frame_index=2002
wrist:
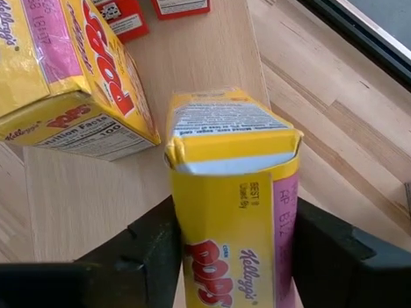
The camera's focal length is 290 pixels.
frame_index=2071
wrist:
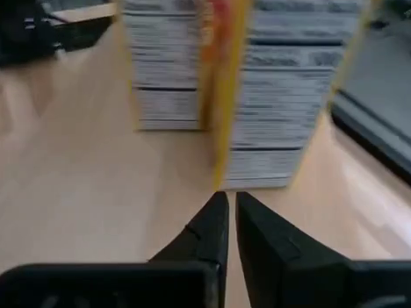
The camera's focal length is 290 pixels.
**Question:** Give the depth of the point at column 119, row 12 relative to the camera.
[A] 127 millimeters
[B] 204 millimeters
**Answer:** A

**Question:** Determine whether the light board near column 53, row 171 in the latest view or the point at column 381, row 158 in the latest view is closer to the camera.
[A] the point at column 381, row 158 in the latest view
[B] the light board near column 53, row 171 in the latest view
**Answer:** B

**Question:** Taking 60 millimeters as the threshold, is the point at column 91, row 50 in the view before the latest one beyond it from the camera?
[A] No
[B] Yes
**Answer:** B

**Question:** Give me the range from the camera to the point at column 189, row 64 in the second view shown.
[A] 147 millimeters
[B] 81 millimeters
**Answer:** A

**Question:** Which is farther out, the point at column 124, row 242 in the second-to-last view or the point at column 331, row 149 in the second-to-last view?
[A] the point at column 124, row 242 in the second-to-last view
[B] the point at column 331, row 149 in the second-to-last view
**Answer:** B

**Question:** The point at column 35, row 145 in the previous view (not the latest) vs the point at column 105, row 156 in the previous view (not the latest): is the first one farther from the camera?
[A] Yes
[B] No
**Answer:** B

